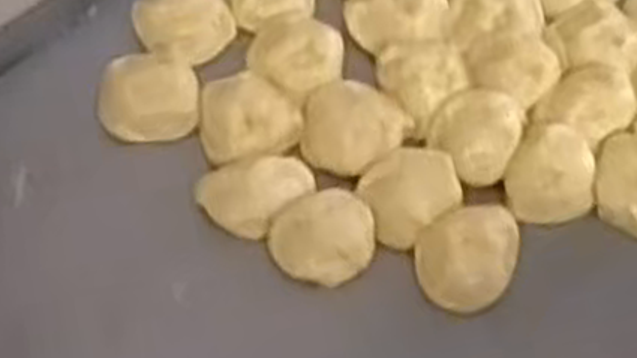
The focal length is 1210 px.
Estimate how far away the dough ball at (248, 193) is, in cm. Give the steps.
Edge pixels: (220, 227), (296, 157)
Actual span ≈ 5.3 cm
Apparent span = √((296 - 220)² + (227 - 157)²) = 103 px
Depth = focal length · actual span / apparent span = 1210 · 5.3 / 103 = 62.3 cm
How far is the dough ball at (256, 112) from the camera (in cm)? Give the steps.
Edge pixels: (199, 118), (302, 118)
Actual span ≈ 5.4 cm
Apparent span = 302 - 199 = 103 px
Depth = focal length · actual span / apparent span = 1210 · 5.4 / 103 = 63.4 cm
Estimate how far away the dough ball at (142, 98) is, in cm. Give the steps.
Edge pixels: (96, 98), (199, 98)
Actual span ≈ 5.5 cm
Apparent span = 199 - 96 = 103 px
Depth = focal length · actual span / apparent span = 1210 · 5.5 / 103 = 64.6 cm
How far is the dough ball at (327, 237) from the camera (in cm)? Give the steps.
Edge pixels: (266, 237), (375, 237)
Actual span ≈ 5.5 cm
Apparent span = 375 - 266 = 109 px
Depth = focal length · actual span / apparent span = 1210 · 5.5 / 109 = 61.1 cm
